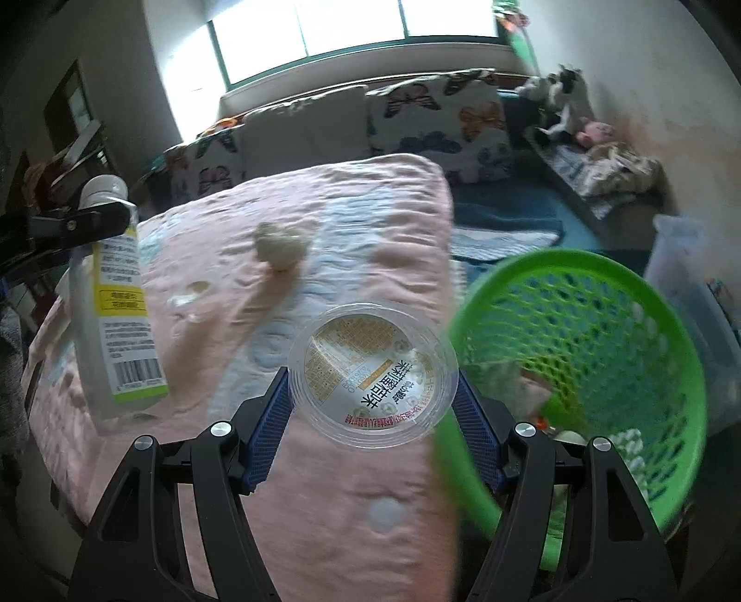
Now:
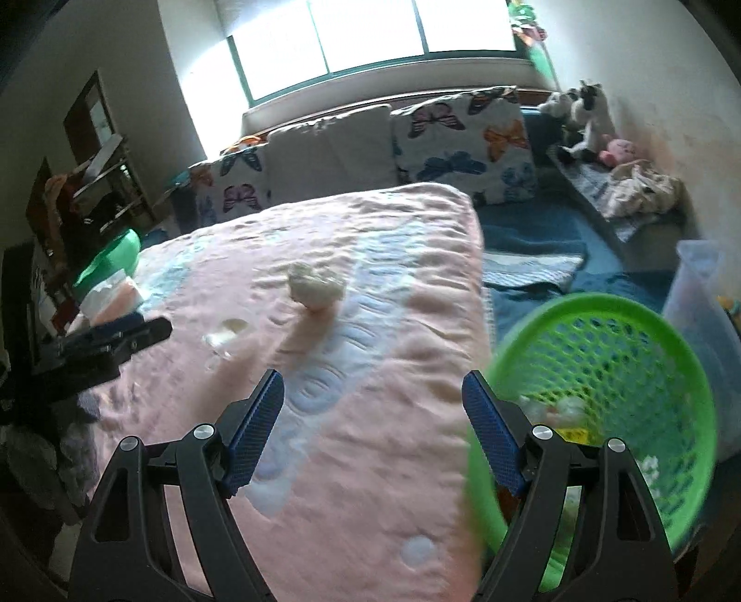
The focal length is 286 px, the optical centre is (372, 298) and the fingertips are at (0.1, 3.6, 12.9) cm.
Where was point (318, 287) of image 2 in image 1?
[282, 243]
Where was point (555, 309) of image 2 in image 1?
[525, 261]
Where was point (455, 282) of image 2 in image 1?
[422, 238]
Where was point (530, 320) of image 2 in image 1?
[497, 270]
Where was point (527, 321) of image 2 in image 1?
[495, 271]
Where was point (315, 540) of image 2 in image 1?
[274, 504]
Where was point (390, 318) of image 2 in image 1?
[353, 273]
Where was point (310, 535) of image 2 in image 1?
[269, 498]
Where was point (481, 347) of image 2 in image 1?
[447, 298]
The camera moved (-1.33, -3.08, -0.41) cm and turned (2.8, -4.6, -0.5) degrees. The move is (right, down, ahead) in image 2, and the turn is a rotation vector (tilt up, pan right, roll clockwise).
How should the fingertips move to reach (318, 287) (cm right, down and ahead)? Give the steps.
In image 1: (282, 243)
Lens distortion: too large to triangulate
Depth by eye ≈ 28.6 cm
Right of the camera = (x − centre x) × depth ÷ focal length = (318 − 372) × 28.6 ÷ 286 = -5.4 cm
Down from the camera = (y − centre y) × depth ÷ focal length = (287 − 298) × 28.6 ÷ 286 = -1.1 cm
From the fingertips = (right, down, depth) − fingertips = (-5.4, -1.1, 28.6) − (0.1, 3.6, 12.9) = (-5.5, -4.7, 15.7) cm
Between the fingers? no
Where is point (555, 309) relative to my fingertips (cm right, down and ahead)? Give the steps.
In image 1: (525, 261)
Lens distortion: too large to triangulate
Depth by eye ≈ 21.9 cm
Right of the camera ≈ 16.5 cm
Down from the camera ≈ 0.9 cm
From the fingertips = (right, down, depth) − fingertips = (16.5, 0.9, 21.9) − (0.1, 3.6, 12.9) = (16.4, -2.7, 9.0) cm
Between the fingers? no
